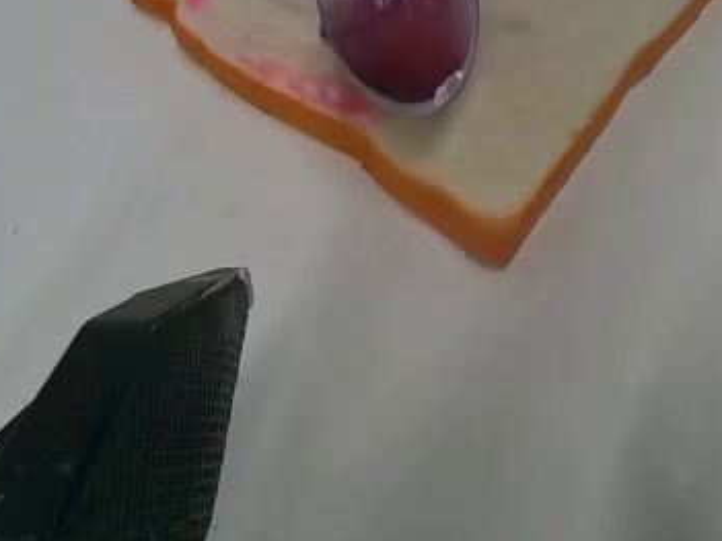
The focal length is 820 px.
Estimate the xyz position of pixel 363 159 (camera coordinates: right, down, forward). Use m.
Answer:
(0.001, -0.024, 0.174)

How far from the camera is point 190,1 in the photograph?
0.611 ft

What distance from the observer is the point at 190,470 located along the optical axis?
8.7cm

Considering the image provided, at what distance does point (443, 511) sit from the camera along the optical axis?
14.4 cm

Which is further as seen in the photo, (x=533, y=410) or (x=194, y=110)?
(x=194, y=110)

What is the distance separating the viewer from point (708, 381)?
149 millimetres

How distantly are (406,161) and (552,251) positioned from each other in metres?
0.036

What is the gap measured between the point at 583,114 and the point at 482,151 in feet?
0.077

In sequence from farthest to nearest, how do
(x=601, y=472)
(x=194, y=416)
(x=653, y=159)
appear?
(x=653, y=159) > (x=601, y=472) > (x=194, y=416)

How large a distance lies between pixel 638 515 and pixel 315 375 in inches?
2.53

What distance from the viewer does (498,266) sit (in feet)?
0.535

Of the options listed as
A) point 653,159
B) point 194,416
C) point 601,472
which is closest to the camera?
point 194,416

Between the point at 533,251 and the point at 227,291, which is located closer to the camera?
the point at 227,291

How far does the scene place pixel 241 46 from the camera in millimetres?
179

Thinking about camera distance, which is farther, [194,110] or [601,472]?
[194,110]

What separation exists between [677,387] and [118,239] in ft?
0.384

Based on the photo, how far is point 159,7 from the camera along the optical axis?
0.645 ft

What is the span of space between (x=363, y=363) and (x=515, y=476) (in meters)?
0.036

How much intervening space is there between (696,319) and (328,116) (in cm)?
8.6

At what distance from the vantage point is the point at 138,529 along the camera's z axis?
7.3 centimetres

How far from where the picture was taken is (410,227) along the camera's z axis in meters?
0.171

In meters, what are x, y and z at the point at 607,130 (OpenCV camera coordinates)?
(0.056, -0.032, 0.180)

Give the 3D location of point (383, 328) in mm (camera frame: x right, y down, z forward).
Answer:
(5, 11, 162)
